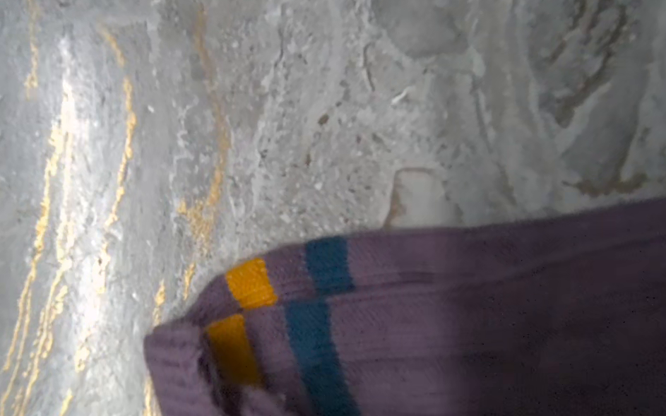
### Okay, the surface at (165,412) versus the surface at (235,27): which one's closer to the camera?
the surface at (165,412)

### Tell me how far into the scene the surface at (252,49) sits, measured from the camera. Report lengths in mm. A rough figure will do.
119mm

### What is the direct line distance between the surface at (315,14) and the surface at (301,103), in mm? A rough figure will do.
20mm

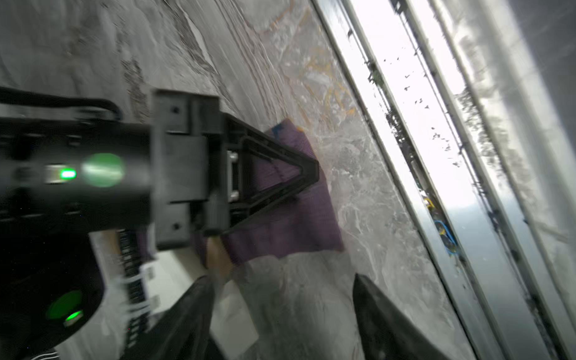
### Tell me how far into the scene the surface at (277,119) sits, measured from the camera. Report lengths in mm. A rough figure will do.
174mm

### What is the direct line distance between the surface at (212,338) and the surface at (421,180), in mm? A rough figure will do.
162mm

